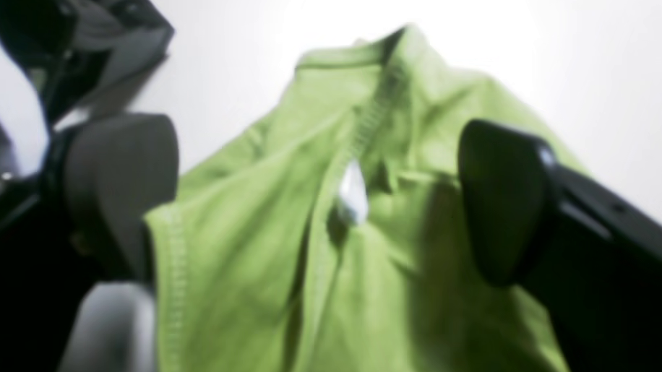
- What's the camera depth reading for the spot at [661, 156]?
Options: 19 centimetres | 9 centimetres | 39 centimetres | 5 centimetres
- 19 centimetres
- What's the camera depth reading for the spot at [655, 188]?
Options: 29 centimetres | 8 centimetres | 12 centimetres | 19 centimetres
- 19 centimetres
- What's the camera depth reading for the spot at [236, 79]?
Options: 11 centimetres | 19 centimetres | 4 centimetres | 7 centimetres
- 19 centimetres
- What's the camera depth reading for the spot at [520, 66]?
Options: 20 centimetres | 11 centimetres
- 20 centimetres
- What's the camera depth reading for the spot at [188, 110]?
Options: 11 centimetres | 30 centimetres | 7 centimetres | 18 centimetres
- 18 centimetres
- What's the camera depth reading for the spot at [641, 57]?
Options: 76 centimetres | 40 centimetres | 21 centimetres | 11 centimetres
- 21 centimetres
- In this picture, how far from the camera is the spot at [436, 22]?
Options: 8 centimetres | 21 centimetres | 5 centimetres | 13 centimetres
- 21 centimetres
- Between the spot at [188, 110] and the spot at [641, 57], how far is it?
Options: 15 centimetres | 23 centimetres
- 23 centimetres
